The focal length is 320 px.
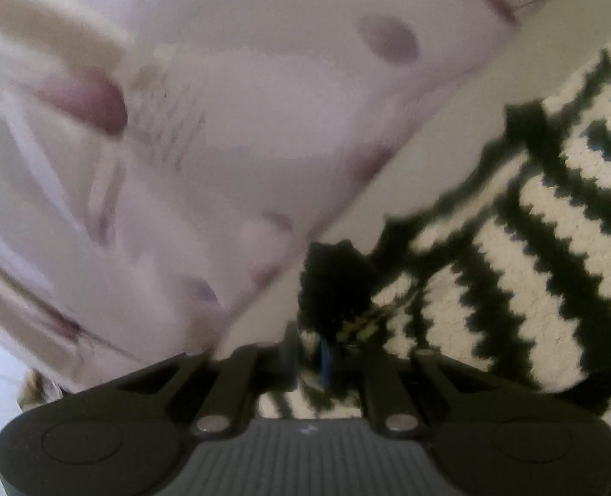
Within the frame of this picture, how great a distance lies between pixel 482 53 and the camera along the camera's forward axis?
281mm

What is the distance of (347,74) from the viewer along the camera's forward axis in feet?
1.056

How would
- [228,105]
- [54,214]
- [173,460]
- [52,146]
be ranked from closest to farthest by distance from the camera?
[173,460] → [228,105] → [52,146] → [54,214]

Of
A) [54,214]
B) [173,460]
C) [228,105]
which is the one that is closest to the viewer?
[173,460]

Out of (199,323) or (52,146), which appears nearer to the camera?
(52,146)

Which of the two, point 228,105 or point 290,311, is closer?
point 228,105

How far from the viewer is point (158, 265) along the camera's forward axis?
550 mm

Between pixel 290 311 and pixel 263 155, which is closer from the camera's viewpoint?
pixel 263 155

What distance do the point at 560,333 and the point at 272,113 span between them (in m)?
0.347

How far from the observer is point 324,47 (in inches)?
11.93

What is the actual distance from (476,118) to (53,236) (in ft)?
2.320

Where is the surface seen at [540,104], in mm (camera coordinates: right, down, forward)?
(196, -119, 193)

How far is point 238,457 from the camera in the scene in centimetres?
4.6

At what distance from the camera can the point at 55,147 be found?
39.6 centimetres

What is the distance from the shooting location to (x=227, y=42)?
0.298 meters

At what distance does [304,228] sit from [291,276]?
3.81 inches

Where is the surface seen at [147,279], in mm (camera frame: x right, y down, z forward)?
(-301, 61, 561)

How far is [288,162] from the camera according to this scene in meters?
0.389

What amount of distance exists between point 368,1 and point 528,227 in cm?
27.6

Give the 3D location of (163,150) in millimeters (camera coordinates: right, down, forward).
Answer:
(-175, -121, 357)

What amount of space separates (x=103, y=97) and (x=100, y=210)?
0.246 m

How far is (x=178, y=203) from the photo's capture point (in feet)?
1.497

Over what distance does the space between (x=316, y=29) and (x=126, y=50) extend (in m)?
0.222
